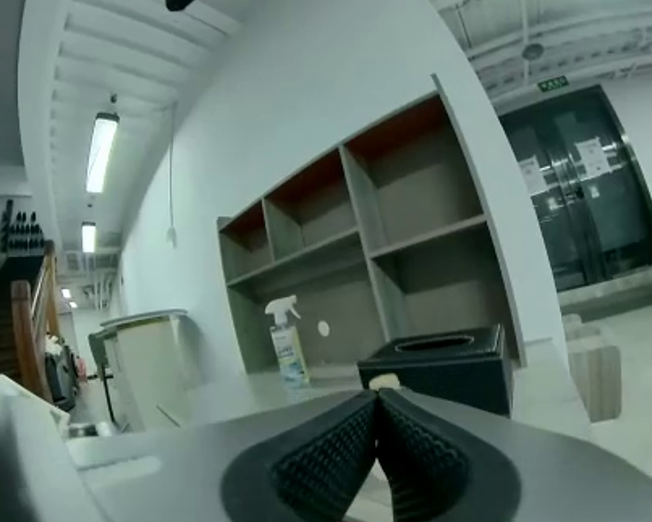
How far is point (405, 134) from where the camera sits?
0.537 meters

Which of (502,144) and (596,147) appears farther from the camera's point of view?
(596,147)

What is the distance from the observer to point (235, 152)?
1120 mm

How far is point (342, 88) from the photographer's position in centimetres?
71.7

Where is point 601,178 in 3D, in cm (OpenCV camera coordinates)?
(293.4, -100.6, 158.0)

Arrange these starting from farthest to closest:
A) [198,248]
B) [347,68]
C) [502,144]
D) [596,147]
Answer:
[596,147] > [198,248] > [347,68] > [502,144]

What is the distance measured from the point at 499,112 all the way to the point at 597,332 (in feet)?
9.257

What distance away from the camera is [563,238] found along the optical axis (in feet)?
6.290

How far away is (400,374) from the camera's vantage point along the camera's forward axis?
297 mm

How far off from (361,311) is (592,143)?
3.345 meters

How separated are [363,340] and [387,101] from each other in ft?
2.250

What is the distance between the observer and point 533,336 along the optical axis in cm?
38.6

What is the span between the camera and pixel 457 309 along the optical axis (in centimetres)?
49.1

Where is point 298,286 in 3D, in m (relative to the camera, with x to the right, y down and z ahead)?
(-0.094, 0.086, 0.830)

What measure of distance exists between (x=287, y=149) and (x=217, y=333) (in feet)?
3.268

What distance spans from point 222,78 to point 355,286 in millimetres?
1525

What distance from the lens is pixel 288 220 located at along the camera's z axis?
794 millimetres

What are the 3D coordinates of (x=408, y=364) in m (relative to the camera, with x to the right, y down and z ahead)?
(0.105, 0.137, 0.291)

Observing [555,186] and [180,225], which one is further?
[555,186]

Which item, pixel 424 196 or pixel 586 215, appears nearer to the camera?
pixel 424 196

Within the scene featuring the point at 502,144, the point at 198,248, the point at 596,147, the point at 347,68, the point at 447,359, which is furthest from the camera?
the point at 596,147

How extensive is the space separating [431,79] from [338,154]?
325mm

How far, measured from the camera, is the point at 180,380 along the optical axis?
46.84 inches
